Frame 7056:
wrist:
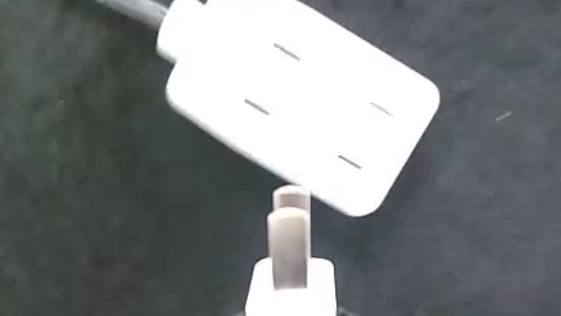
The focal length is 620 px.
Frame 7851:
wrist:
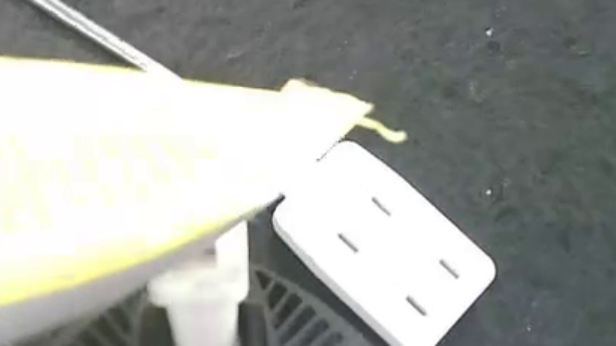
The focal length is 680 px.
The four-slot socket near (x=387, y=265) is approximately 3.1 centimeters in width.
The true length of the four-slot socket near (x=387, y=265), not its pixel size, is 4.6 centimeters.
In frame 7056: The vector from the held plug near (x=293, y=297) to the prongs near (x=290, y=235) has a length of 1.2 centimeters.
